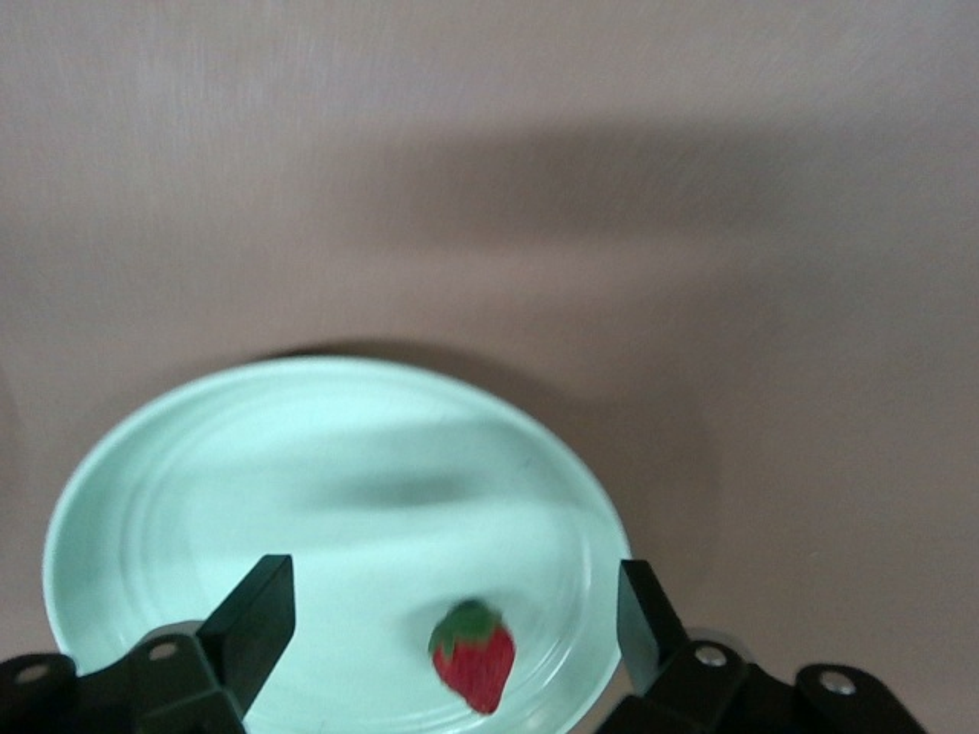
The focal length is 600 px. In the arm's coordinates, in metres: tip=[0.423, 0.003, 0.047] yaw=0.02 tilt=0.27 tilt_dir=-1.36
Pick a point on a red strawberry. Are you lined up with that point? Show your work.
Red strawberry: pixel (470, 646)
Going straight down, the gripper lands at: (457, 497)
Offset right in the image ≈ 0.003 m
Offset up in the image ≈ -0.061 m
Image right, in the arm's axes = (cos(yaw), sin(yaw)) = (cos(0.02), sin(0.02)) = (1.000, 0.020)
Image up, in the arm's axes = (-sin(yaw), cos(yaw)) = (-0.020, 1.000)
Move = offset right × image right + offset up × image up = 0.003 × (1.000, 0.020) + (-0.061) × (-0.020, 1.000) = (0.004, -0.061) m
Target = tip + move = (0.423, 0.003) + (0.004, -0.061) = (0.427, -0.058) m
Distance to move = √(0.004² + (-0.061)²) = 0.061 m
Lined up (within 0.02 m)? 0.061 ≥ 0.02, so no
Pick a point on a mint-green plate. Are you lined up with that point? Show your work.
Mint-green plate: pixel (413, 496)
Going straight down, the gripper lands at: (457, 497)
Offset right in the image ≈ -0.015 m
Offset up in the image ≈ 0.001 m
Image right, in the arm's axes = (cos(yaw), sin(yaw)) = (cos(0.02), sin(0.02)) = (1.000, 0.020)
Image up, in the arm's axes = (-sin(yaw), cos(yaw)) = (-0.020, 1.000)
Move = offset right × image right + offset up × image up = -0.015 × (1.000, 0.020) + 0.001 × (-0.020, 1.000) = (-0.015, 0.001) m
Target = tip + move = (0.423, 0.003) + (-0.015, 0.001) = (0.408, 0.004) m
Distance to move = √((-0.015)² + 0.001²) = 0.015 m
Lined up (within 0.02 m)? 0.015 < 0.02, so yes
